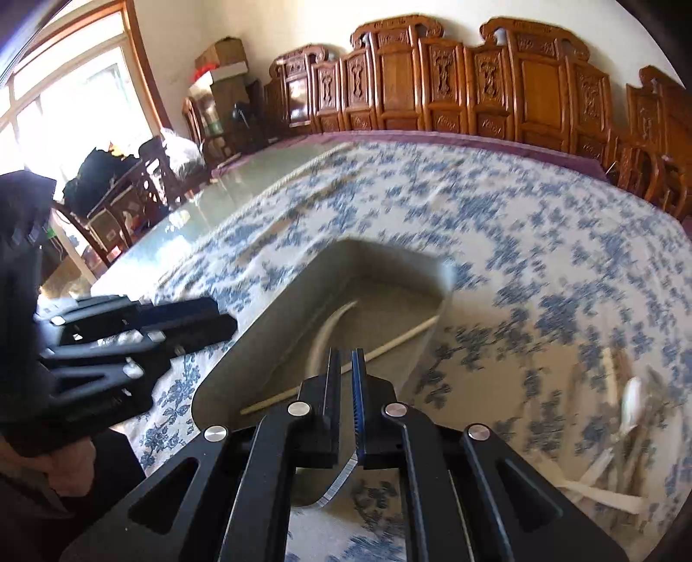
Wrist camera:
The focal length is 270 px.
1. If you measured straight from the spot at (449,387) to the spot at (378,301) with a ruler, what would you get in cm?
Approximately 10.8 centimetres.
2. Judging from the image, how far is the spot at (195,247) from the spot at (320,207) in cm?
It comes to 25.1 centimetres.
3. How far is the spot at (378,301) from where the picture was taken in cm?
About 25.6 centimetres from the camera.
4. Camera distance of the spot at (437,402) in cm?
I'd say 17.8 centimetres.
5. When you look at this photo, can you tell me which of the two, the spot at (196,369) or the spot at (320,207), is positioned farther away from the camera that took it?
Looks like the spot at (320,207).
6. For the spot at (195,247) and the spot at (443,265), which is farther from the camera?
the spot at (195,247)
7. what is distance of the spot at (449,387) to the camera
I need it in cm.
Looks like 18.3 centimetres.
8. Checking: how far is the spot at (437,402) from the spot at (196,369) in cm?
Close to 23.5 centimetres.
